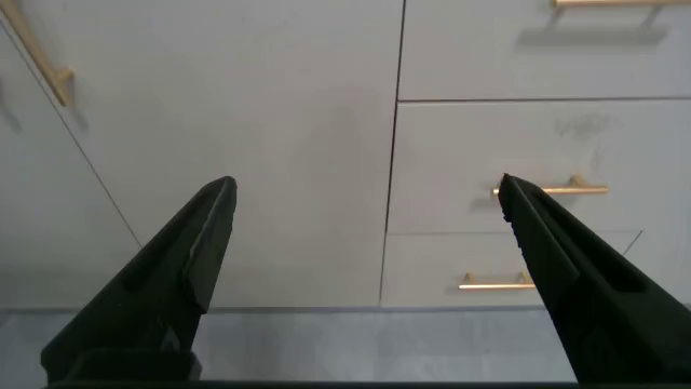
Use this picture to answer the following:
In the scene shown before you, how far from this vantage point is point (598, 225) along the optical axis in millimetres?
597

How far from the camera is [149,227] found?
60.3 cm
